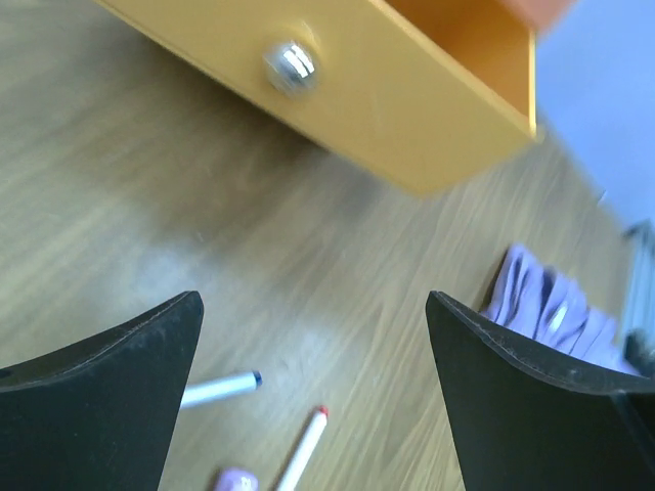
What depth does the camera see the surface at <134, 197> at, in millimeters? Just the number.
250
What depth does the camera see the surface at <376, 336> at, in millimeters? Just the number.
322
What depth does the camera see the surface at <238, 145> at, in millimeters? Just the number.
300
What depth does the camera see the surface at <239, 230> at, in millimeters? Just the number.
283
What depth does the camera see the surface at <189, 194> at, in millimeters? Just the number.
270
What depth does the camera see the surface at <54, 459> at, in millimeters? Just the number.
72
